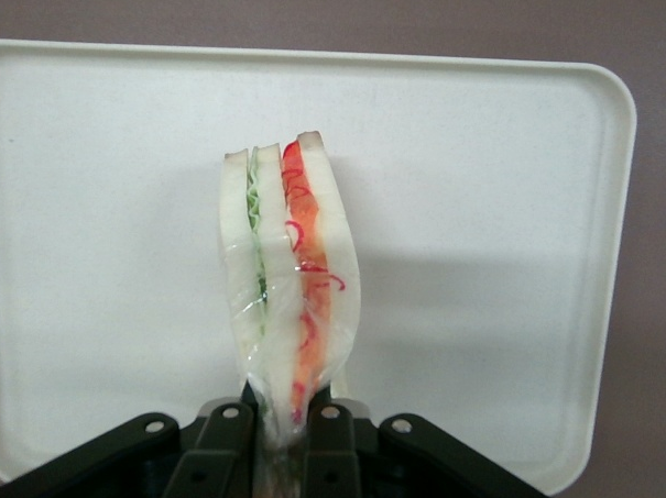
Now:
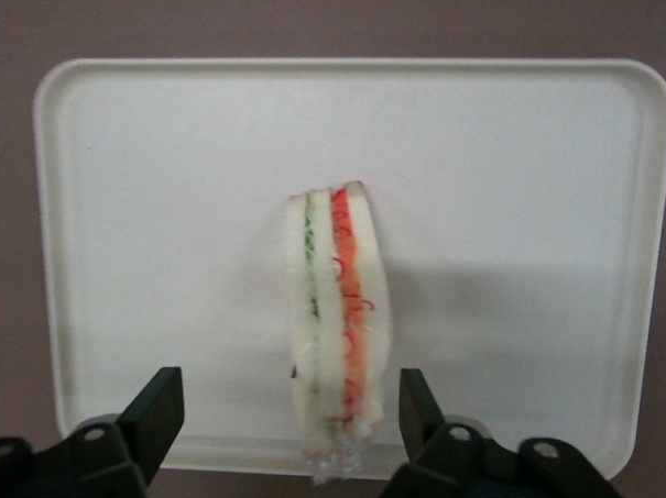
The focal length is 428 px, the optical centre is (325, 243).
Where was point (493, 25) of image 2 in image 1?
[457, 21]
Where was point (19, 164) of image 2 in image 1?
out of view
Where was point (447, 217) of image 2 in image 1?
[407, 222]
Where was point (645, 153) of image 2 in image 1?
[606, 160]
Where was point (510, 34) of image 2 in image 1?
[474, 31]
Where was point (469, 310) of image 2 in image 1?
[428, 319]
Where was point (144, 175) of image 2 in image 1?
[78, 172]
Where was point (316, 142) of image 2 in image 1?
[268, 140]
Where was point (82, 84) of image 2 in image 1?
[2, 67]
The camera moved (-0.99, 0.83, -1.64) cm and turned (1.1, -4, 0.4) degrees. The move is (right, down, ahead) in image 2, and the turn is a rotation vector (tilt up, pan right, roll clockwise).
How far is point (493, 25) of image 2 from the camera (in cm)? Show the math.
Match in image 1: (457, 21)
Lens distortion: small
With the camera's turn undone = (457, 21) rotated by (-1.1, 4, -0.4) degrees = (487, 25)
Shift in x = 487 - 493 = -6 px, too small to triangulate
Depth ≈ 24.9 cm
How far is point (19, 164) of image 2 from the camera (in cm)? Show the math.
Match in image 1: out of view, so can't triangulate
Depth ≈ 27.6 cm
